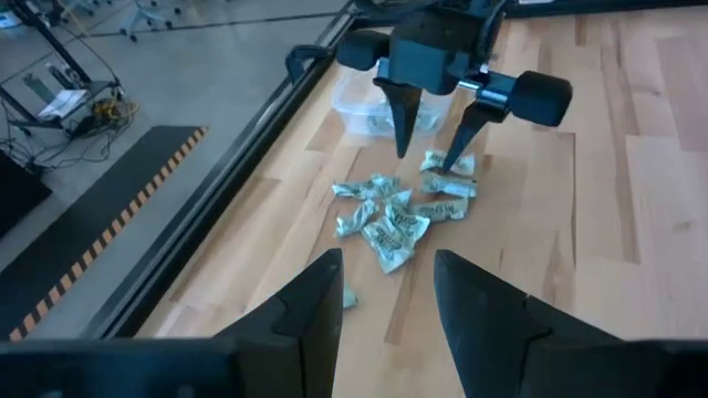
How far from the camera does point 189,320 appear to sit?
0.33 m

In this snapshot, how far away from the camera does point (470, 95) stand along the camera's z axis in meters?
0.46

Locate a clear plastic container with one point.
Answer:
[371,107]

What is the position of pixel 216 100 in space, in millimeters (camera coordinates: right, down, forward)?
(-963, -699, 2439)

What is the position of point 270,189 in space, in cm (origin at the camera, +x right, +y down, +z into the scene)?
(-10.3, -1.5, 42.4)

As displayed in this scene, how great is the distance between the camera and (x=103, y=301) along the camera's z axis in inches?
60.05

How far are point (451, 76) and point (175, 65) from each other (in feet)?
11.03

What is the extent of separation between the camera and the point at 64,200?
2.04 metres

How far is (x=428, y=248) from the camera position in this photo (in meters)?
0.32

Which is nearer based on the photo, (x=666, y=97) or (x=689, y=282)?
(x=689, y=282)

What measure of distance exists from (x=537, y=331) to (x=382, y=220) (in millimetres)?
287

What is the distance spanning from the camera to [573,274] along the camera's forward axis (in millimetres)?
279

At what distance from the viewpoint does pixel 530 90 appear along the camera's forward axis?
247 mm

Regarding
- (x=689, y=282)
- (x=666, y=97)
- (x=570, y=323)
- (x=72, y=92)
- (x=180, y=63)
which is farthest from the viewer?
(x=180, y=63)

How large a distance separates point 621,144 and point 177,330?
46.1 centimetres

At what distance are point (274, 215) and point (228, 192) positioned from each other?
73 millimetres

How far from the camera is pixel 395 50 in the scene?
240 millimetres

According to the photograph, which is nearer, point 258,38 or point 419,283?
point 419,283

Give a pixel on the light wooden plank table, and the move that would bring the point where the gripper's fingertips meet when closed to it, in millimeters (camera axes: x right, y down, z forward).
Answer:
(620, 221), offset (211, -3, 189)
